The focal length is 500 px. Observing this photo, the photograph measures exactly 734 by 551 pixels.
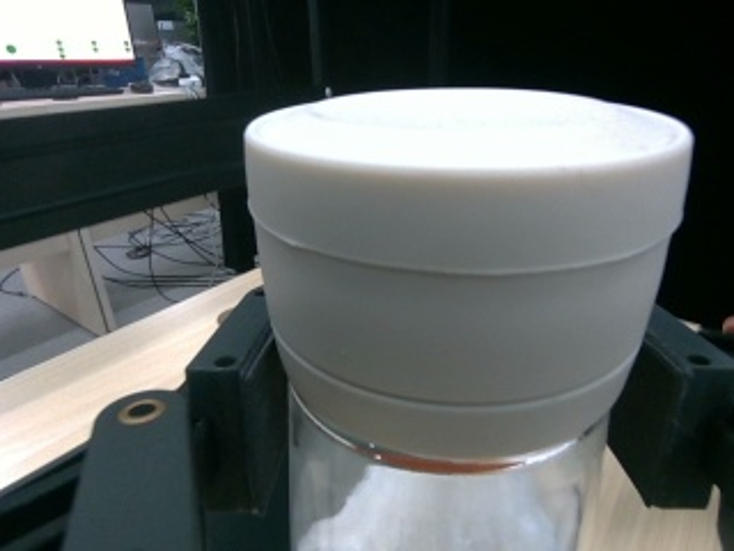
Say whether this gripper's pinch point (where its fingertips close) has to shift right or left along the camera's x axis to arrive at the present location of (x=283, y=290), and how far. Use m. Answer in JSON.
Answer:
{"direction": "left", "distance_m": 0.028}

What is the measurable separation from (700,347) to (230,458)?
7.5 cm

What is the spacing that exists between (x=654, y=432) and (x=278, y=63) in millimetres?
1435

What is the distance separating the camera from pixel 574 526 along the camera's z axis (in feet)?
0.245

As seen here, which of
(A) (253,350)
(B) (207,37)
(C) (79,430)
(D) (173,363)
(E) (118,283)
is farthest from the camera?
(E) (118,283)

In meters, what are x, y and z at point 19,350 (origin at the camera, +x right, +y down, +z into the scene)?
(-1.049, 0.226, 1.571)

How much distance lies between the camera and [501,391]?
0.195 feet

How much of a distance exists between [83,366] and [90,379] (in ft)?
0.091

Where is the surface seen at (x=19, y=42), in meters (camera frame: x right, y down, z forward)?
(-1.050, -0.707, 1.576)

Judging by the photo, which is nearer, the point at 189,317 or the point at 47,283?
the point at 189,317

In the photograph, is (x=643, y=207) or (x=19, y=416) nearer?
(x=643, y=207)

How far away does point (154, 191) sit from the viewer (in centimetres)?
32.9

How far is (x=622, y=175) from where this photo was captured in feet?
0.164

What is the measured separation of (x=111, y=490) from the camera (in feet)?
0.186

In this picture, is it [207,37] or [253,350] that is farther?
[207,37]

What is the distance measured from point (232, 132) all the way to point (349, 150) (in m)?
0.331

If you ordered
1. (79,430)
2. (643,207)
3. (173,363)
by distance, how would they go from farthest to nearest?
(173,363) → (79,430) → (643,207)

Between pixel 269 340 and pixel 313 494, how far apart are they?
0.082ft

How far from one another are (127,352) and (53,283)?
1450mm

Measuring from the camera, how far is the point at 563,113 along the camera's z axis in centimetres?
7.2

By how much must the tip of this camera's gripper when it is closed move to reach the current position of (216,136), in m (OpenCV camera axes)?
(-0.120, -0.103, 0.238)

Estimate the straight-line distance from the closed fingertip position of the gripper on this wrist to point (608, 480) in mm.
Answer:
278

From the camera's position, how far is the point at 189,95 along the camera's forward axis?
1657 mm

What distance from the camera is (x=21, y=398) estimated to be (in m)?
0.434

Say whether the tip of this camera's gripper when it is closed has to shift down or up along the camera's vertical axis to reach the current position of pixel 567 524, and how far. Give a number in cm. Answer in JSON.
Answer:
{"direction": "down", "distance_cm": 3.0}

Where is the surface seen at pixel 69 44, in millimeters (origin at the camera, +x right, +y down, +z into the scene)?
(-947, -739, 1651)

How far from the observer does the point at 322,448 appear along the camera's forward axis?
2.89 inches
